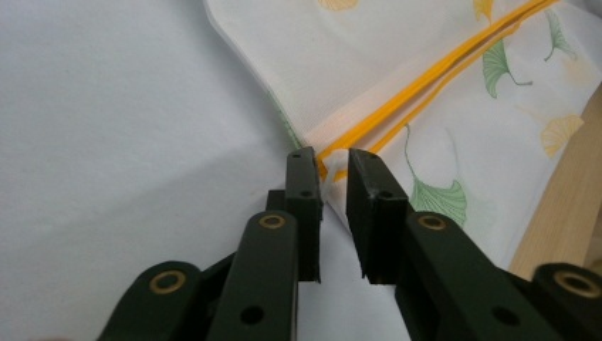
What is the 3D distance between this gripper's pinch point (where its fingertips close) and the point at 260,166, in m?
0.029

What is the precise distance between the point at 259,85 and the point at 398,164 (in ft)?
0.255

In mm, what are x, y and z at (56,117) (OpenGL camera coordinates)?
(-81, 18, -101)

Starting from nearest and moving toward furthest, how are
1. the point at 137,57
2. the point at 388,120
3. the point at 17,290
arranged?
1. the point at 17,290
2. the point at 137,57
3. the point at 388,120

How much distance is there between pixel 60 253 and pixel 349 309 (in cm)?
10.4

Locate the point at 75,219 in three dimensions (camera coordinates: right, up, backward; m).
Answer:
(-0.070, -0.015, -0.096)

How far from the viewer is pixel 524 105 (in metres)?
0.227

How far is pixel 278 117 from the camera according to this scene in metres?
0.121

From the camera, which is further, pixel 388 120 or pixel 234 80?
pixel 388 120

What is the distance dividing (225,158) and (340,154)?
0.047 meters

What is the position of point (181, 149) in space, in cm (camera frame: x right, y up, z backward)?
(-4.5, 0.8, -11.5)

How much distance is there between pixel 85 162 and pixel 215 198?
43 mm

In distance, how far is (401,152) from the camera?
157 mm

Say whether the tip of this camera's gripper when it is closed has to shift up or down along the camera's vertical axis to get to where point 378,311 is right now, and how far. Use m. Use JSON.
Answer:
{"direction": "down", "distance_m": 0.059}

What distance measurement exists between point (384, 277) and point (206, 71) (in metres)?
0.101

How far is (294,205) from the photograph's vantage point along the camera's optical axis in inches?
3.03

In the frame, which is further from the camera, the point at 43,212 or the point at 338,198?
the point at 338,198

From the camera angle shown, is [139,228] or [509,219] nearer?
[139,228]

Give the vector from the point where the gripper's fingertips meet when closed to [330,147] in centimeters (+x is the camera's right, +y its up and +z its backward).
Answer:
(0.2, 1.2, -1.6)

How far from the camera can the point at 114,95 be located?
10.9cm

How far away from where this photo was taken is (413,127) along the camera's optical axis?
168mm

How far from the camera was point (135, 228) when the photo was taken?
0.333 feet

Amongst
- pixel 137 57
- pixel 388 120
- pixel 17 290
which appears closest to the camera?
pixel 17 290

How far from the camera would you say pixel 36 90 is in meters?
0.101

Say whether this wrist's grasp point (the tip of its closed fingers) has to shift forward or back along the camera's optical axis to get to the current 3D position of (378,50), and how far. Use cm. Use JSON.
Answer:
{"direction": "forward", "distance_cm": 5.7}

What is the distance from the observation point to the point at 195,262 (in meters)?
0.106

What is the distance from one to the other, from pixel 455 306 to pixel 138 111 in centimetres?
11.3
